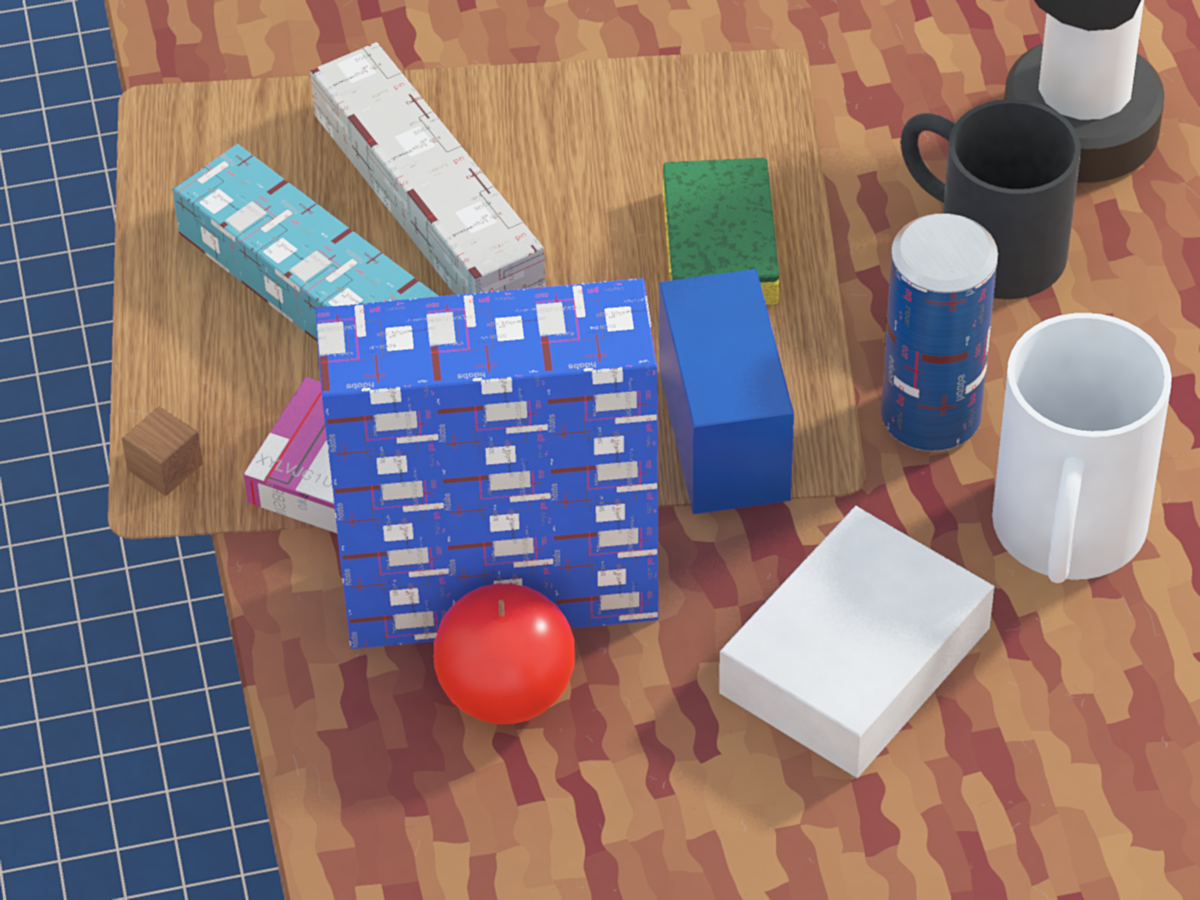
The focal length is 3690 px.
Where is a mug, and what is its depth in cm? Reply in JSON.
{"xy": [1072, 475], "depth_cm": 180.4}
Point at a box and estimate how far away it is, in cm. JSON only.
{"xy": [493, 453], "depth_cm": 175.9}
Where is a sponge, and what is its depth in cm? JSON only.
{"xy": [721, 220], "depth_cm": 201.5}
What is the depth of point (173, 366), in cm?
198.7
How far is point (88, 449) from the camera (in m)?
2.981
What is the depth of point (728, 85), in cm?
211.6
